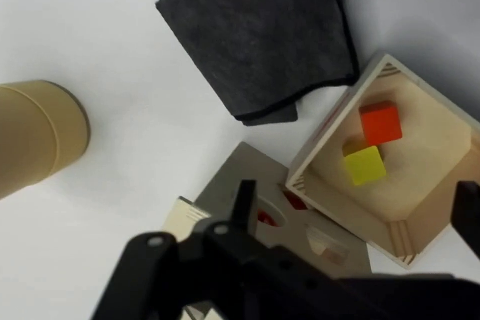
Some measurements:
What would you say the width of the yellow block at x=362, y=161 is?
31 millimetres

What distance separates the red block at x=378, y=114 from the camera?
302 millimetres

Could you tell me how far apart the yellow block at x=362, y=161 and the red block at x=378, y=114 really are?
47 millimetres

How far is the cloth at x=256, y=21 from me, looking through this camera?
288 millimetres

